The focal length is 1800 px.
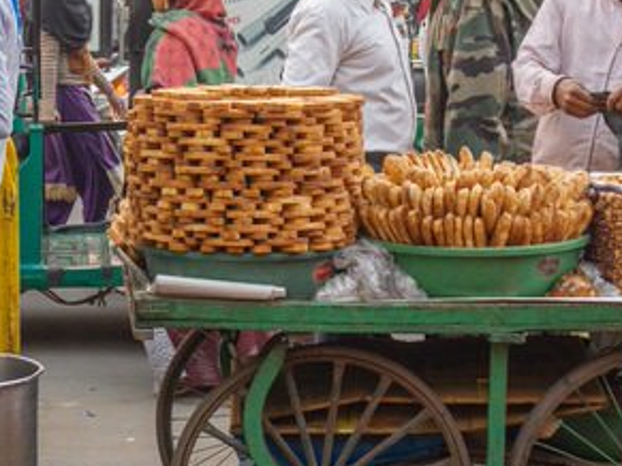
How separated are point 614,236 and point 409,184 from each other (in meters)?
0.59

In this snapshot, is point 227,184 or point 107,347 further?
point 107,347

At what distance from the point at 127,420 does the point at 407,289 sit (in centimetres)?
285

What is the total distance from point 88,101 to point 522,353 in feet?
14.4

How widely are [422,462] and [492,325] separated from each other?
0.47 meters

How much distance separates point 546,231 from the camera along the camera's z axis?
16.0ft

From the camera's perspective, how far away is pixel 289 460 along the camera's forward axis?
16.3 feet

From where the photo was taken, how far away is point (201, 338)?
209 inches

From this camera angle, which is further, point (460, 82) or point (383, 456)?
point (460, 82)

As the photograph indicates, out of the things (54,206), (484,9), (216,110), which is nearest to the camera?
(216,110)

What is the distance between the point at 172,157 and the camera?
4.76 metres

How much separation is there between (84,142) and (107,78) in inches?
50.7

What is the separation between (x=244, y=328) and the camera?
473 cm

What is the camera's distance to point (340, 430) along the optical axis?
4955 millimetres

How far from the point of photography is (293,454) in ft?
16.2

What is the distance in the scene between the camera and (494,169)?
499cm

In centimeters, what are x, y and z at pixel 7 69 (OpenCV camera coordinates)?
(-90, -49, 530)

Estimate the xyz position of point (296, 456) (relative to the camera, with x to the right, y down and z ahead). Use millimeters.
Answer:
(-42, 609, 4948)

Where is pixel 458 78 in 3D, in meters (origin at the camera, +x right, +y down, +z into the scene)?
(0.52, -0.55, 6.41)

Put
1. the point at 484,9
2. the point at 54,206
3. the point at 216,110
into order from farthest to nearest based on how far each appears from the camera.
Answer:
the point at 54,206 → the point at 484,9 → the point at 216,110

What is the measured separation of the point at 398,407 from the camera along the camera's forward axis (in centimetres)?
502

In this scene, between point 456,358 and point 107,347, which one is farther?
point 107,347

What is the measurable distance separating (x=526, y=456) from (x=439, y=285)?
527 mm
